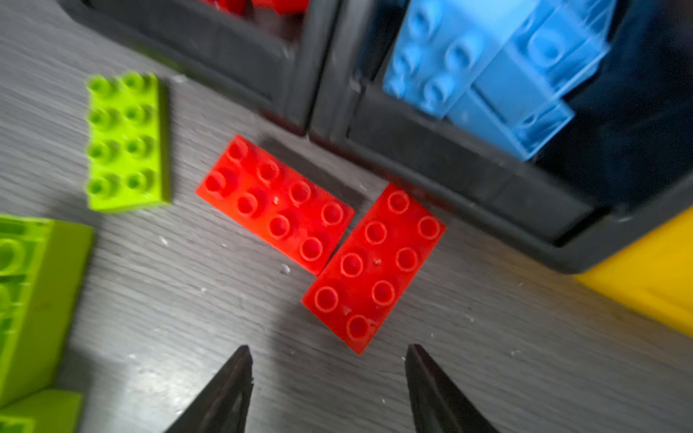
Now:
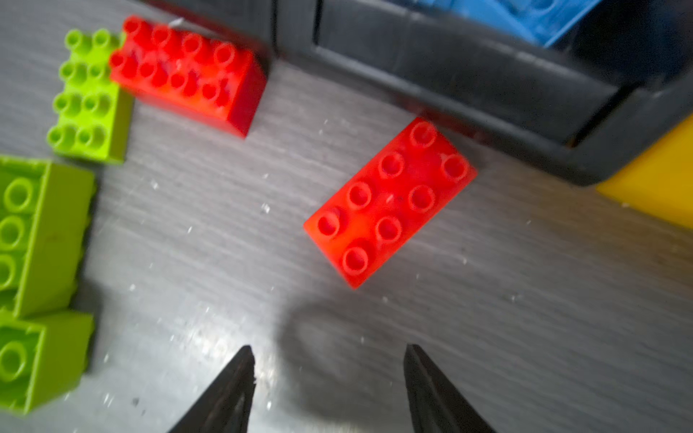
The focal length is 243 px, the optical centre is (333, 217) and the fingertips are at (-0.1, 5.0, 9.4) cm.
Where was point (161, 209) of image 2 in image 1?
[171, 267]
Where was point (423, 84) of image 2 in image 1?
[442, 183]
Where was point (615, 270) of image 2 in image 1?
[587, 326]
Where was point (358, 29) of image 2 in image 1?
[389, 131]
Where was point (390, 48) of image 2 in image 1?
[414, 149]
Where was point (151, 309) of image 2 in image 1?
[154, 380]
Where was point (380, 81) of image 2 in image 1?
[403, 173]
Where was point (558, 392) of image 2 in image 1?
out of view
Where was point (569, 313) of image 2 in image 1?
[557, 365]
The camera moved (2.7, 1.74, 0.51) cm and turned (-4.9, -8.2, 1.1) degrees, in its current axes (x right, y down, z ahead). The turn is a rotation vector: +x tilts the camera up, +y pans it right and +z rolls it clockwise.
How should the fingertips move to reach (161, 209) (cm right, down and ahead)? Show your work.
Same point in image 1: (171, 267)
Lens distortion: small
Without the rotation = (171, 267) rotated by (4.9, 8.2, -1.1) degrees = (220, 245)
Shift in x = 220 - 161 = 59 px
Pixels from centre = 220 - 333 = -113 px
Depth = (focal length * move right - pixels from centre * move ahead) / shift = (243 * 2.7 - (-113) * 0.51) / 59 = (656.1 - (-57.63)) / 59 = 713.73 / 59 = 12.1 cm
Right of the camera = (x - centre x) * depth / focal length = (161 - 333) * 12.1 / 243 = -8.6 cm
Down from the camera = (y - centre y) * depth / focal length = (209 - 217) * 12.1 / 243 = -0.4 cm
Offset = (right, down, depth) - fingertips = (-8.6, -0.4, 12.1) - (-0.1, 5.0, 9.4) = (-8.5, -5.4, 2.7) cm
Between the fingers? no
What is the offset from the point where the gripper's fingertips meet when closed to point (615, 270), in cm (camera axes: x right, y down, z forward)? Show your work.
Same point in image 1: (587, 326)
Lens distortion: small
Without the rotation = (587, 326) rotated by (4.9, 8.2, -1.1) degrees = (663, 313)
Shift in x = 663 - 615 = 48 px
Pixels from centre = 663 - 333 = 330 px
Depth = (focal length * move right - pixels from centre * move ahead) / shift = (243 * 2.7 - 330 * 0.51) / 48 = (656.1 - 168.3) / 48 = 487.8 / 48 = 10.2 cm
Right of the camera = (x - centre x) * depth / focal length = (615 - 333) * 10.2 / 243 = 11.8 cm
Down from the camera = (y - centre y) * depth / focal length = (270 - 217) * 10.2 / 243 = 2.2 cm
Offset = (right, down, depth) - fingertips = (11.8, 2.2, 10.2) - (-0.1, 5.0, 9.4) = (11.9, -2.8, 0.8) cm
Between the fingers? no
